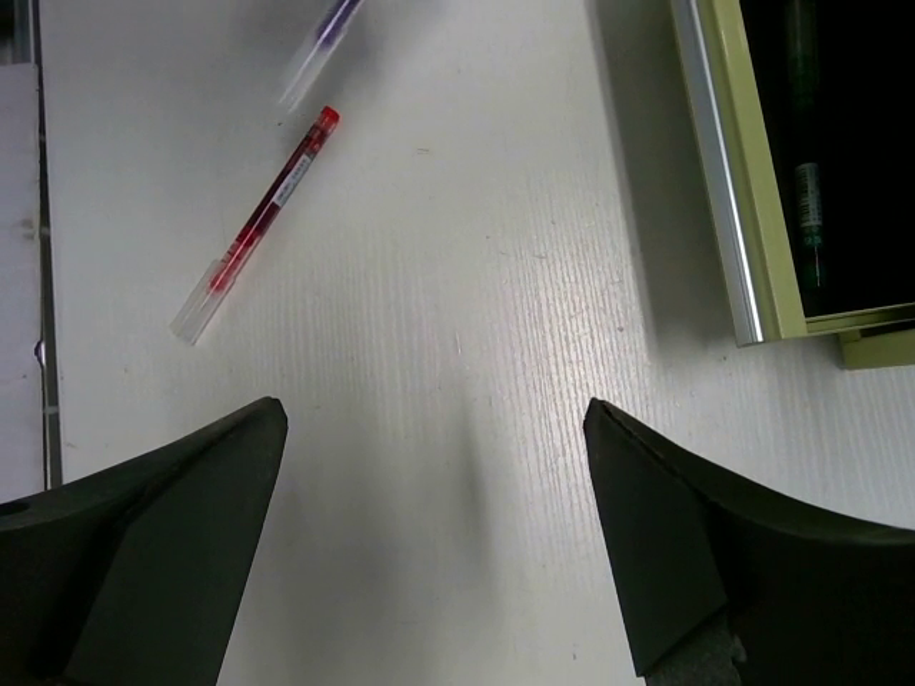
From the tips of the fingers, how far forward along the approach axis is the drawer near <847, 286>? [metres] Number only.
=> 0.110
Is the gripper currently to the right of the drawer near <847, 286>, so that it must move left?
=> no
